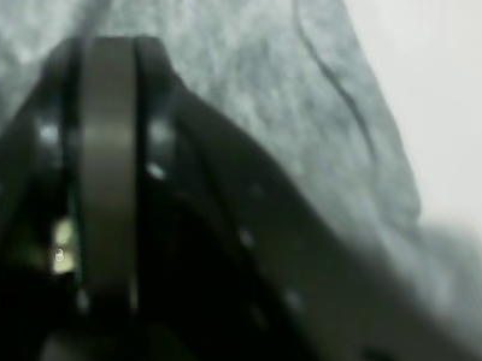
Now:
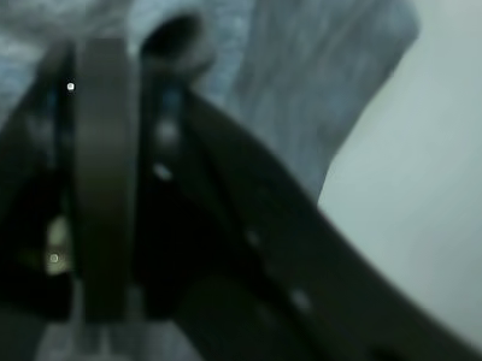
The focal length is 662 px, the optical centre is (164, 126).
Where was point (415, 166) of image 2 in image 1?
out of view
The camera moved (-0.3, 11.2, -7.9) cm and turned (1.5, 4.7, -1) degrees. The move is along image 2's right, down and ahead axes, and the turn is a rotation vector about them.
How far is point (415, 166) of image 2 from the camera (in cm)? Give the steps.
Same point in image 1: out of view, so can't triangulate
Estimated depth ≈ 16.4 cm
